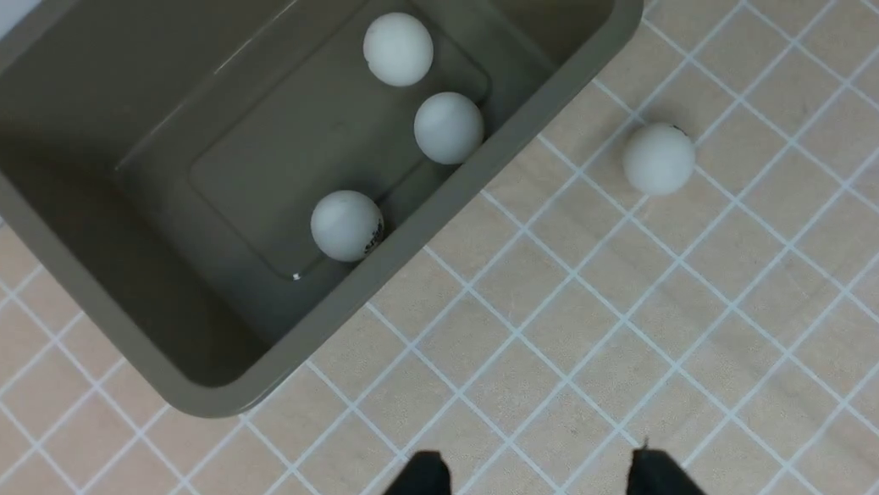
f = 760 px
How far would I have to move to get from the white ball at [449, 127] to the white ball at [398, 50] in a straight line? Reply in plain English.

The estimated distance from the white ball at [398, 50] to the white ball at [449, 127] is 5.4cm.

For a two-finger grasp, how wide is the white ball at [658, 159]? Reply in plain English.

To grasp the white ball at [658, 159], the gripper must open about 4.0cm.

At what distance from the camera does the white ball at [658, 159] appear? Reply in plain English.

Looking through the camera, the white ball at [658, 159] is about 42.1cm away.

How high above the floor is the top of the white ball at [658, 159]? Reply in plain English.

The top of the white ball at [658, 159] is 3.4cm above the floor.

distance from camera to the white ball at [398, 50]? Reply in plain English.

The white ball at [398, 50] sits 43.4cm from the camera.

